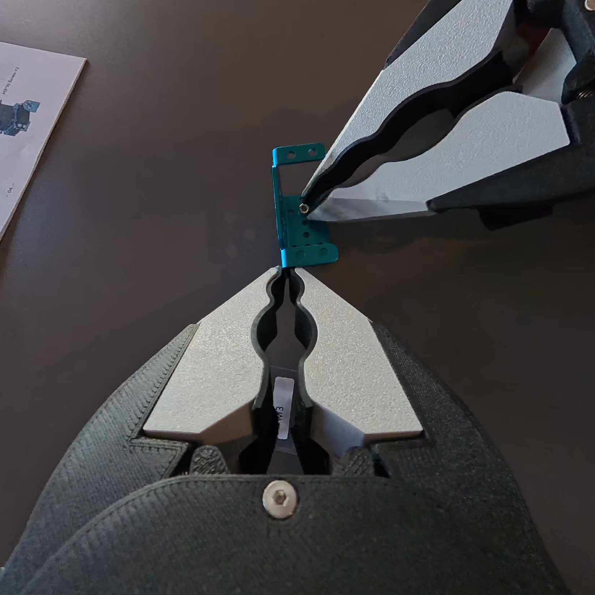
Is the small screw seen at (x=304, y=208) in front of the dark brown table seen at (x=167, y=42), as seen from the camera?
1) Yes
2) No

1) Yes

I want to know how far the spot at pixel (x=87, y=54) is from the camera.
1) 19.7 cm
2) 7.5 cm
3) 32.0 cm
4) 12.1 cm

1) 19.7 cm

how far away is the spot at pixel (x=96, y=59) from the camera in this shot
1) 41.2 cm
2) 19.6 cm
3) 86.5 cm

2) 19.6 cm

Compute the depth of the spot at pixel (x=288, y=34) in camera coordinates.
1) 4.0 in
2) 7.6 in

2) 7.6 in

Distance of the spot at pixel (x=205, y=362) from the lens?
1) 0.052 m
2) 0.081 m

2) 0.081 m

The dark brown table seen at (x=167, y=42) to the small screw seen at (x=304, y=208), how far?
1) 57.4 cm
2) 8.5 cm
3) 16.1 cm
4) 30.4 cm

3) 16.1 cm

